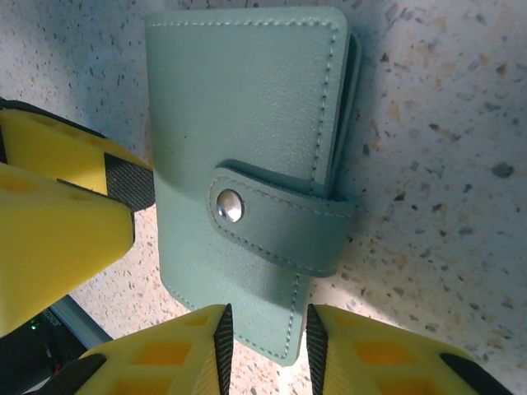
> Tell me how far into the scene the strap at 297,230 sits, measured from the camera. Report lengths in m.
0.085 metres
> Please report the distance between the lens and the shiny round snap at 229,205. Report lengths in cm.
9.5 centimetres
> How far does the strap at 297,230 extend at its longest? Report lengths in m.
0.042 metres
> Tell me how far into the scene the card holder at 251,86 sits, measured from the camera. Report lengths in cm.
8.4 centimetres
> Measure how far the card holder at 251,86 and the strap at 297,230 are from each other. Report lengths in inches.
1.6 inches
